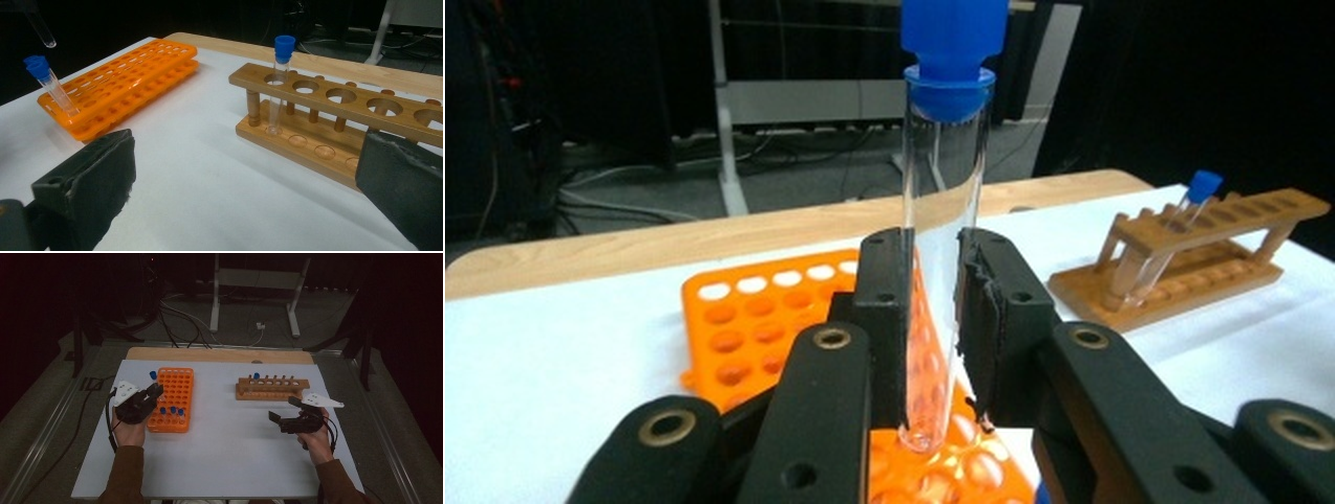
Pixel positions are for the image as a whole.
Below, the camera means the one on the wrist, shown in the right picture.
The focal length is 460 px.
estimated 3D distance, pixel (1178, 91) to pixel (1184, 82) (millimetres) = 25
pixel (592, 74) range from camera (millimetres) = 1480
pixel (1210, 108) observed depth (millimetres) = 1102
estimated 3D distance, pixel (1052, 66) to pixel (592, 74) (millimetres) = 2290
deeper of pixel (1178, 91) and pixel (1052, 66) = pixel (1052, 66)
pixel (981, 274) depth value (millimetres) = 84
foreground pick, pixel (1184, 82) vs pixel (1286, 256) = pixel (1286, 256)
